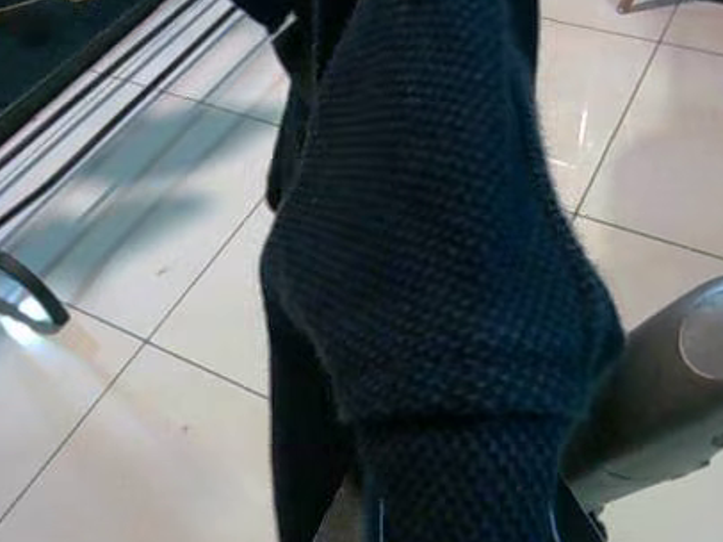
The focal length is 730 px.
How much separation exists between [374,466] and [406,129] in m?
0.034

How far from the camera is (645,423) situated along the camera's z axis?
0.373 meters

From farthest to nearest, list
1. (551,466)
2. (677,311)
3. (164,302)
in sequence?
(164,302) > (677,311) > (551,466)

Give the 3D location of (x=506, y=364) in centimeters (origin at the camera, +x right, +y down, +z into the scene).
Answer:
(1.3, 0.8, 6.4)

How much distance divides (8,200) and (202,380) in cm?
59.0

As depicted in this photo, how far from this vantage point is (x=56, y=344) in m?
1.168

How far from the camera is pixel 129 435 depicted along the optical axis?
105.2 centimetres

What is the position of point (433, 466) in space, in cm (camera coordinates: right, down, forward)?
(0.6, 1.7, 6.3)

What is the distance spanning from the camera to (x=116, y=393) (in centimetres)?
110.0

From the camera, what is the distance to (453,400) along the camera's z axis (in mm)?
63

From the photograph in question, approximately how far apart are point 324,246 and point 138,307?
1186mm

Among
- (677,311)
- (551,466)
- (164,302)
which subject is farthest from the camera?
(164,302)

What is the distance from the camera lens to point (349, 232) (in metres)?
0.073

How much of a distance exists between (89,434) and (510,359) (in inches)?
43.20

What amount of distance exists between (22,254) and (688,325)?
1227mm

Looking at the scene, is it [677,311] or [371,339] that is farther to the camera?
[677,311]

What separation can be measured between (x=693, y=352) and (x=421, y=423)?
12.86 inches

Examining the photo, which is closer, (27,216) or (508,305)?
(508,305)

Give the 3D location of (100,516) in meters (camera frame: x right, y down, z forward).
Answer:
(-0.353, 0.332, 0.977)

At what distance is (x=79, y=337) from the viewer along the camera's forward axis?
3.845 feet

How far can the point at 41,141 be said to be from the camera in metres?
1.482

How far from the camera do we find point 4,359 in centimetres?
115.3

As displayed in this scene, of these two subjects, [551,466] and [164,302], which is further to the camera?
[164,302]
